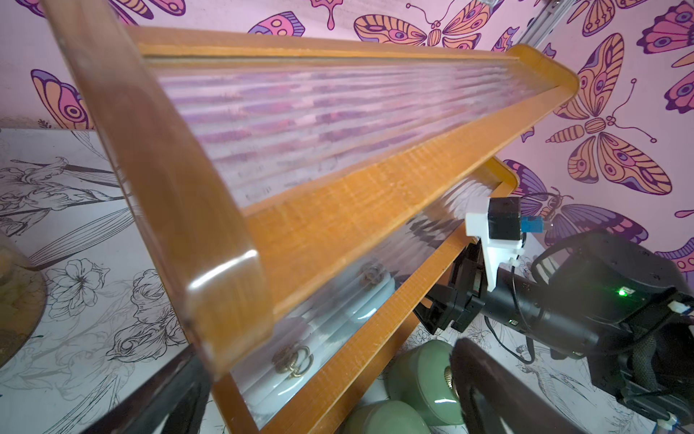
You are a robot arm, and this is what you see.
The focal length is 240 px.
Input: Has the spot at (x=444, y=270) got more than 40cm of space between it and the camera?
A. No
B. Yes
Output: A
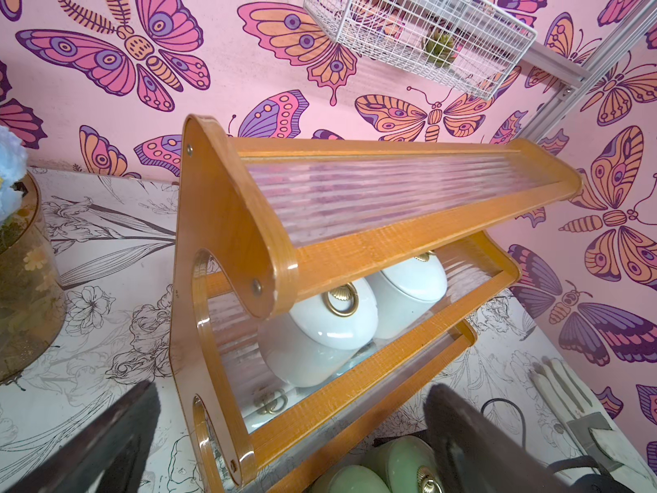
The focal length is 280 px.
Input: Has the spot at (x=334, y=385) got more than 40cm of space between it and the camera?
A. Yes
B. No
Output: B
